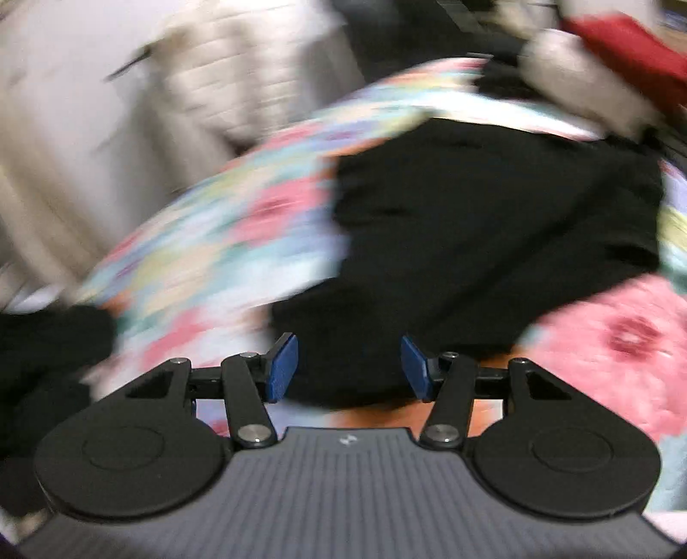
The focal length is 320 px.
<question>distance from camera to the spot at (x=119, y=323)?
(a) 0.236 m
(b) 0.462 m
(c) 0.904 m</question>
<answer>b</answer>
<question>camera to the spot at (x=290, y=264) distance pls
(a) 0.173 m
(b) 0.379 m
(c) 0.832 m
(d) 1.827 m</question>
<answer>b</answer>
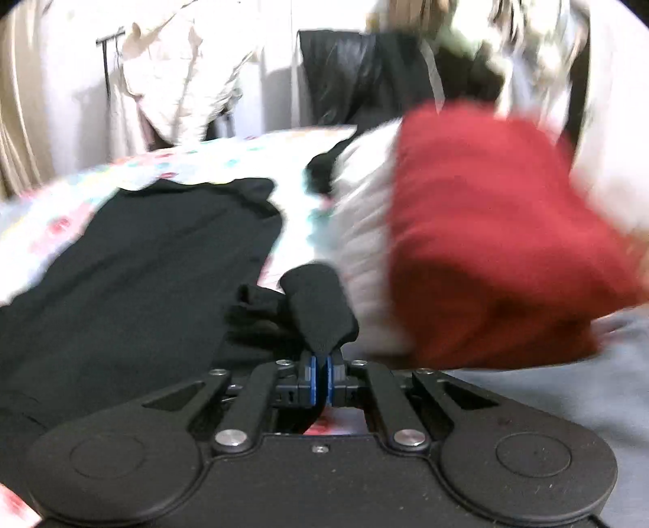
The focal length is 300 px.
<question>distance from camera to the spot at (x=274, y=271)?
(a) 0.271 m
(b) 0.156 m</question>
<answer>a</answer>
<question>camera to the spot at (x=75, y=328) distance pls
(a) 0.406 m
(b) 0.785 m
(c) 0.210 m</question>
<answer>c</answer>
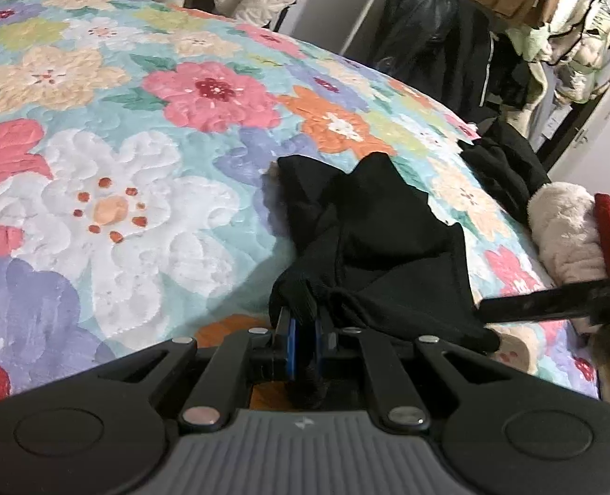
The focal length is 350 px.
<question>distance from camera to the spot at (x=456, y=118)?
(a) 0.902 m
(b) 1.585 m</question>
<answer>a</answer>
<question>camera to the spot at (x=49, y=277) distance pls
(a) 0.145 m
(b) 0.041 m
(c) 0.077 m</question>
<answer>a</answer>
